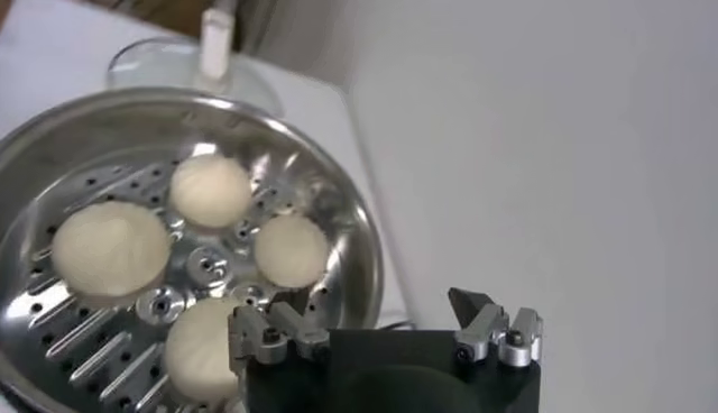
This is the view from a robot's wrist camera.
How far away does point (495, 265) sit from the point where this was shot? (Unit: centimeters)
47.6 cm
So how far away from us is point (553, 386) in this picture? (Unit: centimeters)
40.5 cm
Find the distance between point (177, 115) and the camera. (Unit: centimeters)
37.0 cm
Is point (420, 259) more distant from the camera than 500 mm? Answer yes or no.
Yes
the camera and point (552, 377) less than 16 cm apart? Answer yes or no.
No
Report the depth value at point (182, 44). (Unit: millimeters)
601 mm
